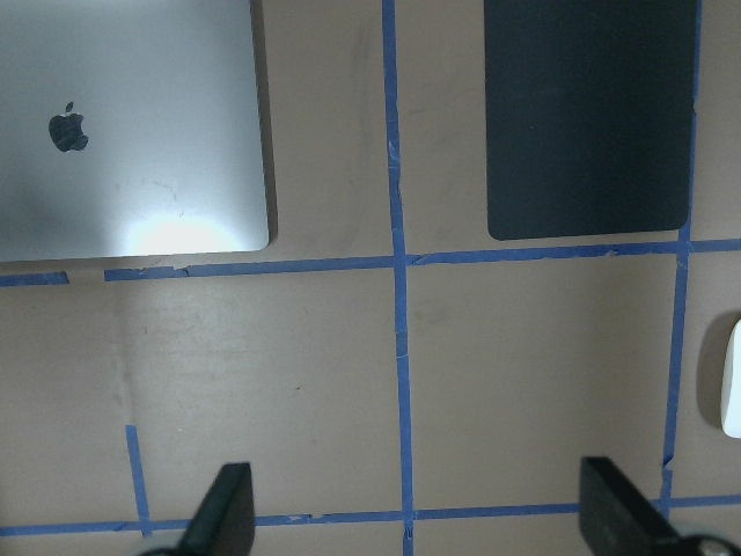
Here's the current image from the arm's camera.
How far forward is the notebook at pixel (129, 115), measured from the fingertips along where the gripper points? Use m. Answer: That'd be 0.280 m.
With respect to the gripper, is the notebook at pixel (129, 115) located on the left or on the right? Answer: For the notebook at pixel (129, 115), it's left.
